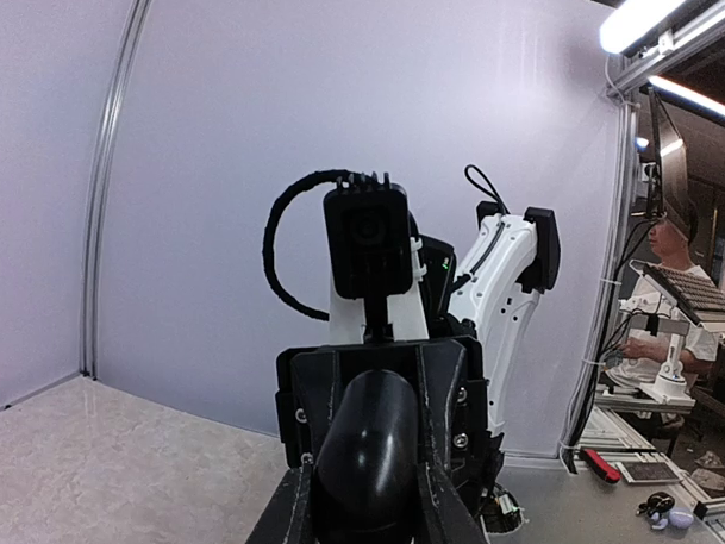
The spot at pixel (655, 202) closer than the spot seen at (374, 461)?
no
How far away does the spot at pixel (402, 23) sit from the point where this was shot? (Unit: metres)
0.683
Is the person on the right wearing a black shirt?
No, the person's shirt is white.
How long would a straight line from the spot at pixel (655, 202) to the spot seen at (374, 461) be? (Unit: metres)
0.624
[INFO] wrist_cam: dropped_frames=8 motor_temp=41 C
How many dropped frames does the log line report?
8 frames
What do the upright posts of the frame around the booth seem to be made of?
Silvery metal, probably aluminium
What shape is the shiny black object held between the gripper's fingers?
Rounded, like a smooth cylinder
Give the depth of the spot at pixel (131, 30) relative to the camera. (Unit: metres)
0.714
